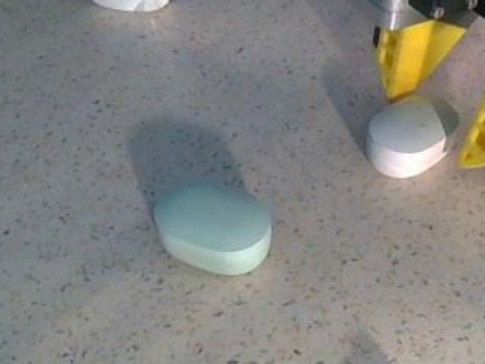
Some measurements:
Would a 12 cm slot accommodate the white charging case widthwise? (yes/no)
Yes
What's the depth to the white charging case?
Somewhere near 33.7 cm.
